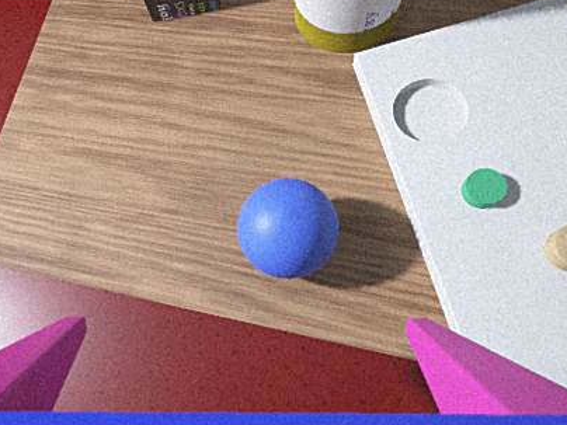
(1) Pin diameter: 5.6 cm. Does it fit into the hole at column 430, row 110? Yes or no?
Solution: no
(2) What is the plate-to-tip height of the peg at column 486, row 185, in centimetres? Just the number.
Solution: 0.6
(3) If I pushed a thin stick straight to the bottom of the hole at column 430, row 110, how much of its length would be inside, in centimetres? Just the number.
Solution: 0.6
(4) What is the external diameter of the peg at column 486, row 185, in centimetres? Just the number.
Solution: 1.6
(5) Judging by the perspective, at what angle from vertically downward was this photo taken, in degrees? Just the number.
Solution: 20
